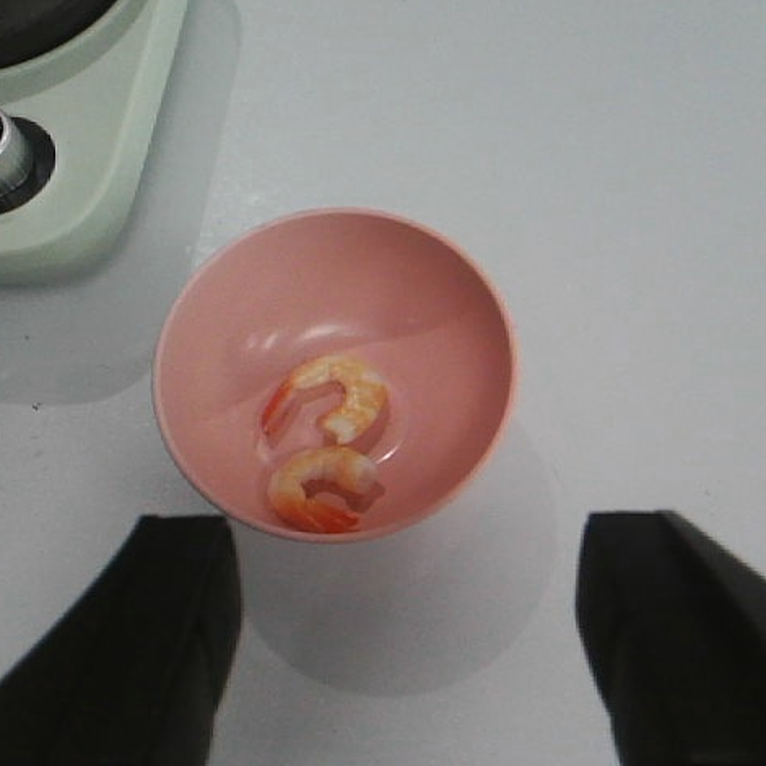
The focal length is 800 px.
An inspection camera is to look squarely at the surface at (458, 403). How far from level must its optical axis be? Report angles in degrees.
34 degrees
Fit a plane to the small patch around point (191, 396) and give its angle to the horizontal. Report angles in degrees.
67 degrees
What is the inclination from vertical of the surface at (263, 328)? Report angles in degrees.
33 degrees
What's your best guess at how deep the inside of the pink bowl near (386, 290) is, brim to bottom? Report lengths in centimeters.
4.9 cm
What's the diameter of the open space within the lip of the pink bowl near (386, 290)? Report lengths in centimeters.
12.7 cm
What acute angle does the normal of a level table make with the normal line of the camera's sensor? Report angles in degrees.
24 degrees
